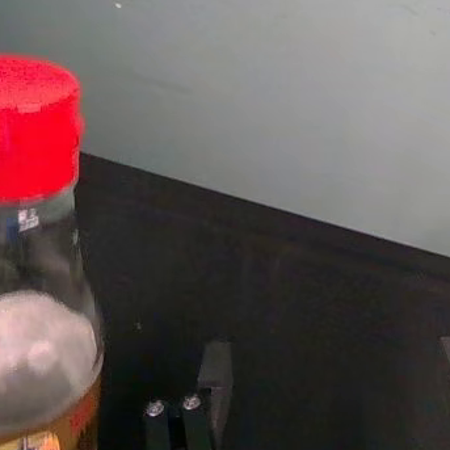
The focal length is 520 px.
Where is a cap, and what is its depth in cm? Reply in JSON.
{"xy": [1, 112], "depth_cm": 9.7}
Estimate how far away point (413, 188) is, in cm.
70.9
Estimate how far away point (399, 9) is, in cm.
60.9
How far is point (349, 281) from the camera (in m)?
0.350
